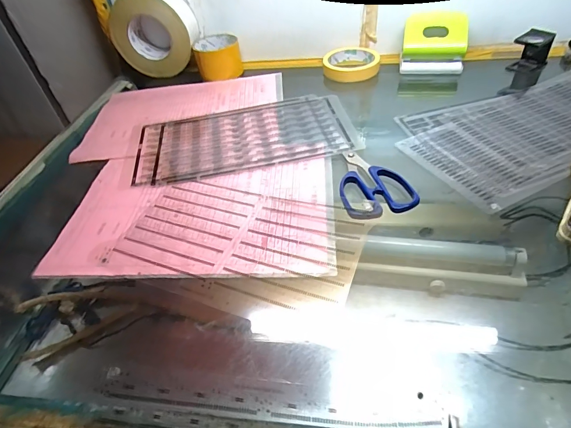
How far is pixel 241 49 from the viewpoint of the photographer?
67.4 centimetres

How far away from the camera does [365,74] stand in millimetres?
625

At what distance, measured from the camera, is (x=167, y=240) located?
384 mm

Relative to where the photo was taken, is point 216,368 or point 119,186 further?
point 119,186

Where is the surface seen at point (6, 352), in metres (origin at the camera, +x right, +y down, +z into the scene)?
(-0.378, 0.187, 0.489)

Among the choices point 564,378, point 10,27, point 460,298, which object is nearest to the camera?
point 564,378

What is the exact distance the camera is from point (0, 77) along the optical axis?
3.241 feet

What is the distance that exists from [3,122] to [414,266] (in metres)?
1.203

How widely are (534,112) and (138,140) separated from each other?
0.559 metres

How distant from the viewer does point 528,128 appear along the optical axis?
1.526 ft

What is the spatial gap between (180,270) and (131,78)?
53.6 centimetres

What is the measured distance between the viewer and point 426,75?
0.614 meters

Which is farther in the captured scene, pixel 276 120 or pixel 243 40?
pixel 243 40

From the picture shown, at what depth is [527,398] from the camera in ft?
1.291

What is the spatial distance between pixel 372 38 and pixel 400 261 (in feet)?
1.347

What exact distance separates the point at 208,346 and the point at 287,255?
0.110 meters

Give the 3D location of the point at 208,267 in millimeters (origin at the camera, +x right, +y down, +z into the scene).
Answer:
(-75, 52, 350)

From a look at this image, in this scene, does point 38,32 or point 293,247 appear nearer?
point 293,247

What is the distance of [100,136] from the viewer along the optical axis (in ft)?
1.810

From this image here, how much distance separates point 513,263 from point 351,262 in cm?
26.0

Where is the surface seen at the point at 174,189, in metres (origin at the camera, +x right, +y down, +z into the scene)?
(-0.136, -0.031, 0.442)

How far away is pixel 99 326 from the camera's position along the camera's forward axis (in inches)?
19.94

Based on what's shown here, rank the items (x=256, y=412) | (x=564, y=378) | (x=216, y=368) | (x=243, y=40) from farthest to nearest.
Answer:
(x=243, y=40), (x=564, y=378), (x=216, y=368), (x=256, y=412)
